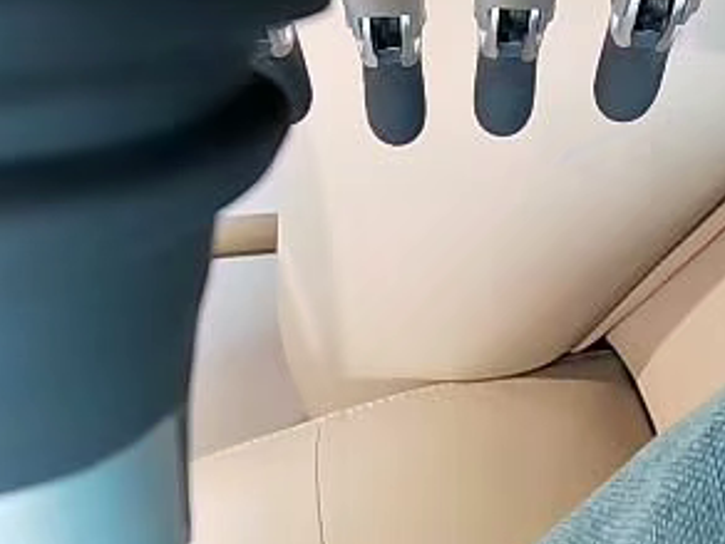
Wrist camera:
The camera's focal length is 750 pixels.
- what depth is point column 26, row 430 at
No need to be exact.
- 3 in
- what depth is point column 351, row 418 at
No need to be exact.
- 22 in
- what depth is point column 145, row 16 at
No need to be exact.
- 2 in
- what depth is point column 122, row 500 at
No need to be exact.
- 3 in
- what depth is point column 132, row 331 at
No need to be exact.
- 3 in
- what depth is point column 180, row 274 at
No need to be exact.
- 3 in
